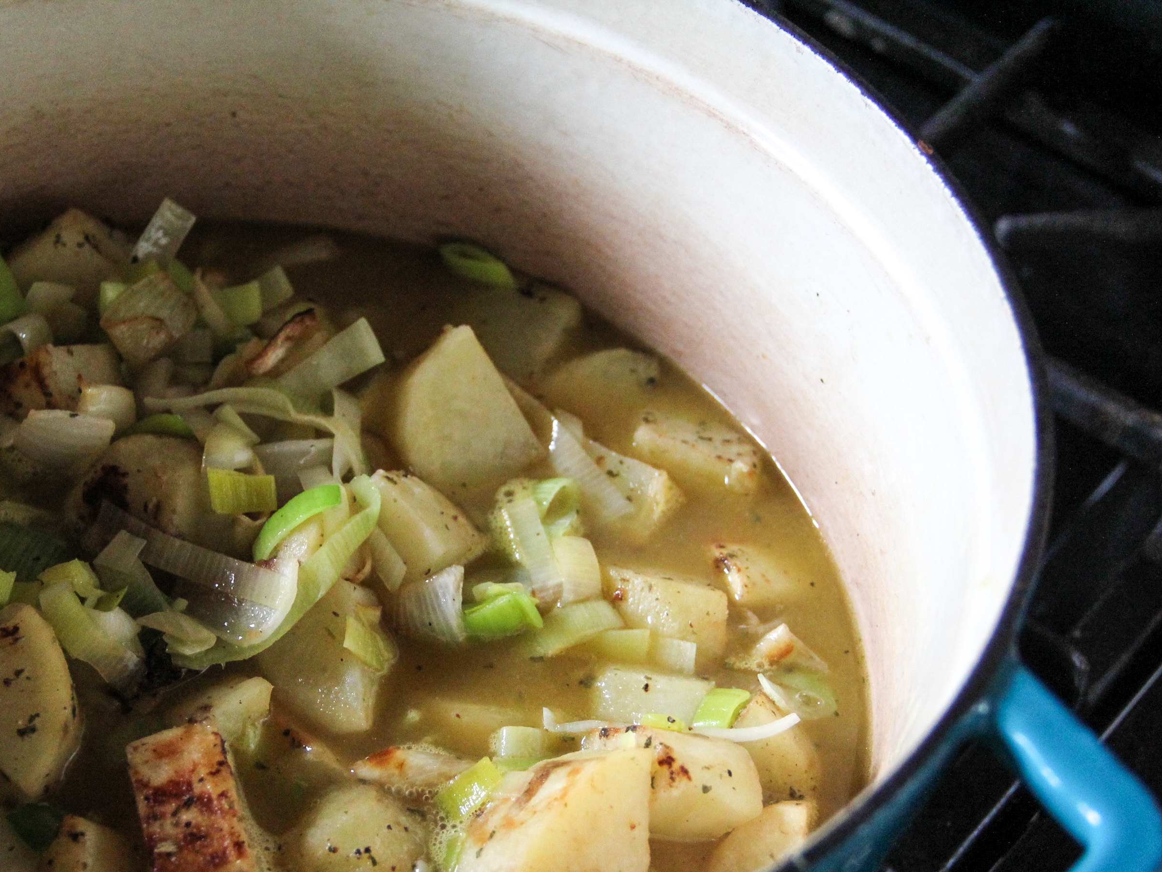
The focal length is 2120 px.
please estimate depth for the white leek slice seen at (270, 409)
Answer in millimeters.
404 millimetres
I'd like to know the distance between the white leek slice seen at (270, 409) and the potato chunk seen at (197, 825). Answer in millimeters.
97 millimetres
